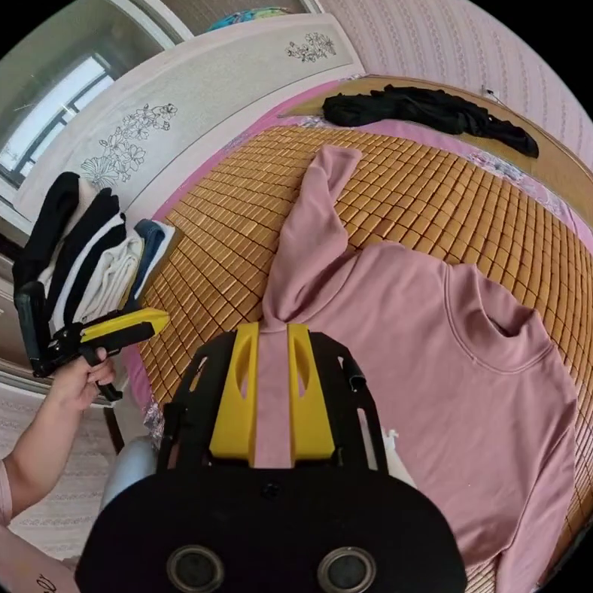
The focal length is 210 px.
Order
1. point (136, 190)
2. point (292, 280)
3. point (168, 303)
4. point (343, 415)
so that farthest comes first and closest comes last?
point (136, 190) → point (168, 303) → point (292, 280) → point (343, 415)

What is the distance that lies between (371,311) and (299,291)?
0.10m

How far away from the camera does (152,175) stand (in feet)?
1.93

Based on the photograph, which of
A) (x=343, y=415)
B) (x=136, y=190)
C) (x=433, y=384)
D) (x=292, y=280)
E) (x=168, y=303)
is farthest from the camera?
(x=136, y=190)

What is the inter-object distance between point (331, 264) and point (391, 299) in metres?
0.10

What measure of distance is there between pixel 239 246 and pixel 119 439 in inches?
59.36

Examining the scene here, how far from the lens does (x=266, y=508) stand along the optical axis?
3.3cm

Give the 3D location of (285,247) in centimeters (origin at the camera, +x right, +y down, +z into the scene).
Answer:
(-1.7, -8.0, 33.7)

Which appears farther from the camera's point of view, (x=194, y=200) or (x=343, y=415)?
(x=194, y=200)

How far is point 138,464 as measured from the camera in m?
0.24

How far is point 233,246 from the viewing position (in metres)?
0.41

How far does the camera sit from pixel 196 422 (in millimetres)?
57

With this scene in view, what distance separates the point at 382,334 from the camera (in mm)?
238

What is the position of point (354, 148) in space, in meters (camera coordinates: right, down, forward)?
(0.149, -0.366, 0.450)

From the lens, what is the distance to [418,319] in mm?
229

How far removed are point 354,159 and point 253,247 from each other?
0.30 metres

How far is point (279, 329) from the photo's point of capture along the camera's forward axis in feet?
0.91

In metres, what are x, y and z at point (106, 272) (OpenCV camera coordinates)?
(-0.422, -0.071, 0.354)

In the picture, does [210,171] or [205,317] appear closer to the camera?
[205,317]

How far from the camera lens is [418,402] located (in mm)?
196

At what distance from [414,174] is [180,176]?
753mm

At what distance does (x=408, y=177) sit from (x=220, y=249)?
0.41 m

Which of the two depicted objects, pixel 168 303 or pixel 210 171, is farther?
pixel 210 171
